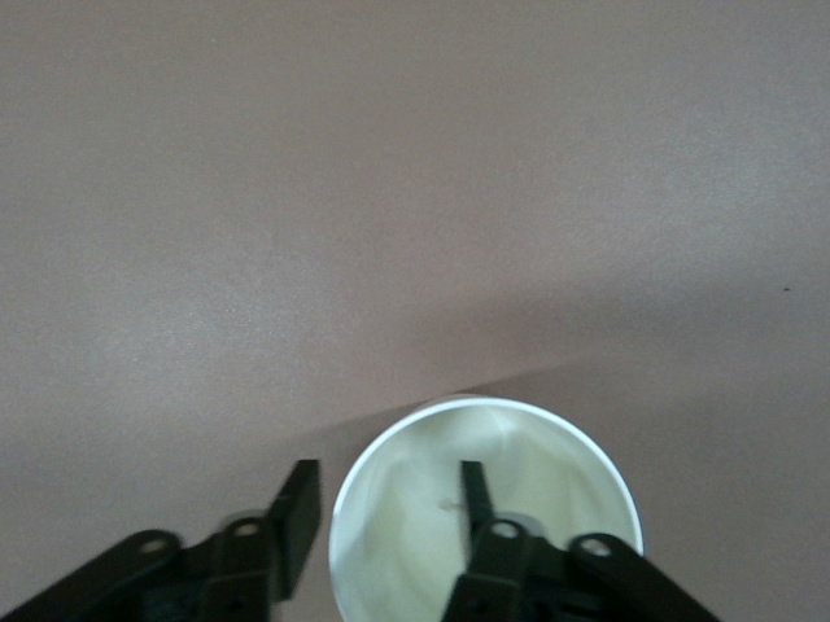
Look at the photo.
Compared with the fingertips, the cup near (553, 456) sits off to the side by 0.059 meters right.
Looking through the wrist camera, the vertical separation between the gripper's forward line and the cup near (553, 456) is 0.010 meters up.
